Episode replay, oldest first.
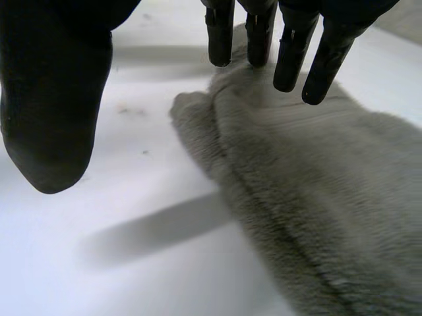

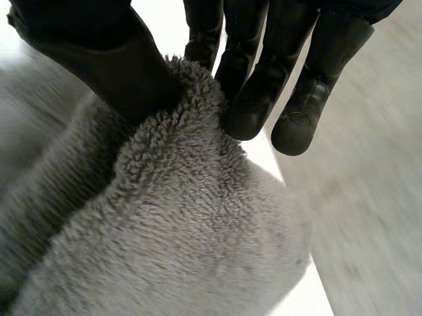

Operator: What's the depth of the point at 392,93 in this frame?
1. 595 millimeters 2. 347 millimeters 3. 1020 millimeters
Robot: 1.
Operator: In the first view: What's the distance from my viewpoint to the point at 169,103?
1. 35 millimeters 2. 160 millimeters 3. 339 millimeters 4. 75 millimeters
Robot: 3.
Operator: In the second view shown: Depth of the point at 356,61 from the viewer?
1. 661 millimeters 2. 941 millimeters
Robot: 1.
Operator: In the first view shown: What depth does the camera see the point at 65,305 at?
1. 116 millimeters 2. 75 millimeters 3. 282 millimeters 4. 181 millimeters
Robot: 4.
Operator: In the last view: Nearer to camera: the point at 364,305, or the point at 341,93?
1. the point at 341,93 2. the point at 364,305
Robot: 2.
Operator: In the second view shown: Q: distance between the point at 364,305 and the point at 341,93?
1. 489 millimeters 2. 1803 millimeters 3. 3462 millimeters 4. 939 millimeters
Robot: 1.
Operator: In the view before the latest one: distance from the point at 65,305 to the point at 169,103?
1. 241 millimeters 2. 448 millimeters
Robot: 1.
